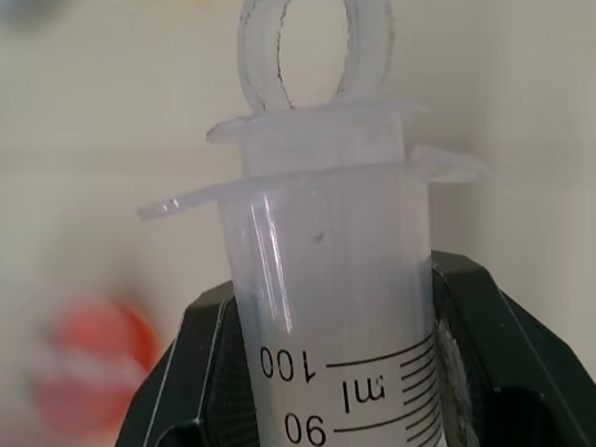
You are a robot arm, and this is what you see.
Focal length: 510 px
Measured from the camera, the surface at x=294, y=339 is 3.1 inches away.
Along the camera's viewing axis, the syringe at pixel x=337, y=332 is 3.0 inches out.
The estimated depth of the surface at x=358, y=35 from the camera is 3.2 inches.
The range from the camera to the surface at x=322, y=375 is 3.1 inches.
The 3D distance between the syringe at pixel x=337, y=332 and the surface at x=394, y=342 comes to 0.4 inches.
The 3D distance between the surface at x=358, y=35 and the surface at x=189, y=311 comes to 2.0 inches.
